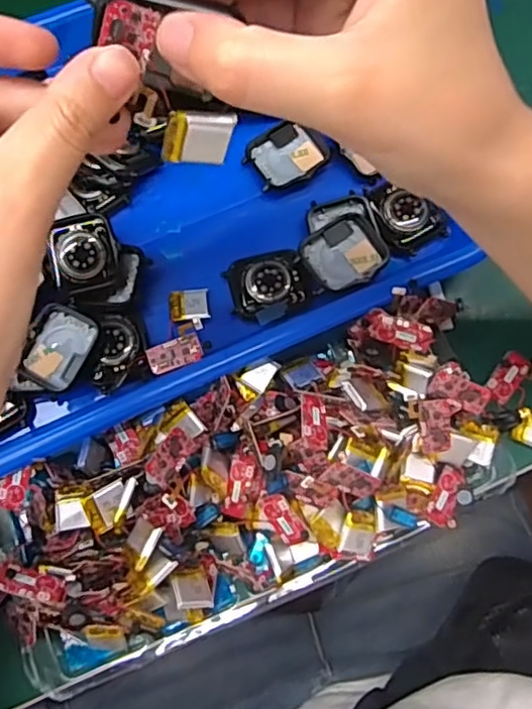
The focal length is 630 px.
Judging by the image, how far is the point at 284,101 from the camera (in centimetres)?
15.9

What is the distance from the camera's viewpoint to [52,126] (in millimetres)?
160

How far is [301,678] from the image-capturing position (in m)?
0.473

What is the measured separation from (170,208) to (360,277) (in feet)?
0.386

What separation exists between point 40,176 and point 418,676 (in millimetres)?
388

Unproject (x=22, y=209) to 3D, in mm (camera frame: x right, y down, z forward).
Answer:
(-62, -37, 156)

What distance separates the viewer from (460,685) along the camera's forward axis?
1.154 feet

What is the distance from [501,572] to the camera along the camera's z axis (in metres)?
0.440

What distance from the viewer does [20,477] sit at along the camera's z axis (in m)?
0.307

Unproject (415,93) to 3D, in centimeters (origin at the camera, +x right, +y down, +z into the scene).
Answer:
(3.9, -6.9, 16.6)

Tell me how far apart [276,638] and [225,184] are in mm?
365

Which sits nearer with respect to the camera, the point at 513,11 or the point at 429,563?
the point at 513,11

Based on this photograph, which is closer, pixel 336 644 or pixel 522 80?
pixel 522 80

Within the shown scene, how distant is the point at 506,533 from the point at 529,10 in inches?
15.56

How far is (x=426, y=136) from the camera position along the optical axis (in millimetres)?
174

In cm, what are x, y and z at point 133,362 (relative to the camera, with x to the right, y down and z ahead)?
(-7.0, 0.4, 32.7)

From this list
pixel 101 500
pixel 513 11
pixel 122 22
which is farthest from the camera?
pixel 513 11

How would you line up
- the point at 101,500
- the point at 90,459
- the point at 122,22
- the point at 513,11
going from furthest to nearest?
1. the point at 513,11
2. the point at 90,459
3. the point at 101,500
4. the point at 122,22

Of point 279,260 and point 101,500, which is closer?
point 101,500

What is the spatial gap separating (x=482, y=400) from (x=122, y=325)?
0.187m

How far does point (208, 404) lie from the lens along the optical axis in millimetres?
328

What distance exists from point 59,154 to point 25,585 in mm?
198

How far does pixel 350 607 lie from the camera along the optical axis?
519mm
